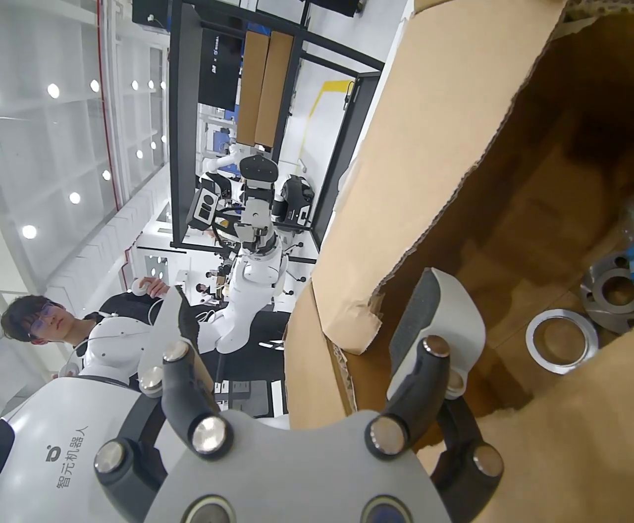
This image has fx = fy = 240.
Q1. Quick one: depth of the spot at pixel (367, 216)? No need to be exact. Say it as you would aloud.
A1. sixteen centimetres

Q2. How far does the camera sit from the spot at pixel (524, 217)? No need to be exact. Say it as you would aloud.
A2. twenty-one centimetres

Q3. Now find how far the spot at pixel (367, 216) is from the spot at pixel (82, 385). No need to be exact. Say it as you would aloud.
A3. fifty centimetres

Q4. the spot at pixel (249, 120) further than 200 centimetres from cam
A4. no

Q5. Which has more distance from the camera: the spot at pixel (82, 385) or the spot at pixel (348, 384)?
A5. the spot at pixel (82, 385)

